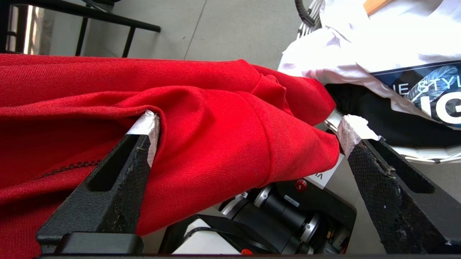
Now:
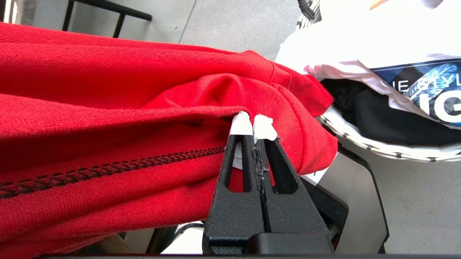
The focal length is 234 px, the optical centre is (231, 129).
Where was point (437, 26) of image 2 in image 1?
[435, 29]
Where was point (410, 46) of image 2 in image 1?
[408, 50]
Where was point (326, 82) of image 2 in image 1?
[329, 87]
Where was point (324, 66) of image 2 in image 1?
[325, 71]
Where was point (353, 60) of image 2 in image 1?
[352, 64]
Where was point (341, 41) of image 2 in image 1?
[341, 47]
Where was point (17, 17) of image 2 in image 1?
[37, 34]
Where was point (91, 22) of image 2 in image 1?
[104, 35]
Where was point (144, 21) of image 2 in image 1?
[153, 32]
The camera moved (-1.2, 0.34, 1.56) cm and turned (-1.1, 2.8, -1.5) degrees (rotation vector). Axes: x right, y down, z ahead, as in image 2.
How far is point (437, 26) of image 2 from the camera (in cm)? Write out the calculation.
Match in image 1: (435, 29)
Lens distortion: small
With the camera's turn undone = (435, 29) rotated by (1.1, -2.8, 1.5) degrees = (420, 33)
Shift in x = 420 - 437 = -17 px
Pixels from centre = 420 - 231 = 189 px
Depth = (focal length · move right - pixels from centre · move ahead) / shift = (234 · (-1.2) - 189 · 1.56) / (-17) = (-280.8 - 294.84) / (-17) = -575.64 / (-17) = 33.9 cm
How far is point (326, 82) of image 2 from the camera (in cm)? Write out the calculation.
Match in image 1: (329, 87)
Lens distortion: small
With the camera's turn undone = (329, 87) rotated by (1.1, -2.8, 1.5) degrees = (317, 86)
Shift in x = 317 - 326 = -9 px, too small to triangulate
Estimated depth ≈ 47.6 cm
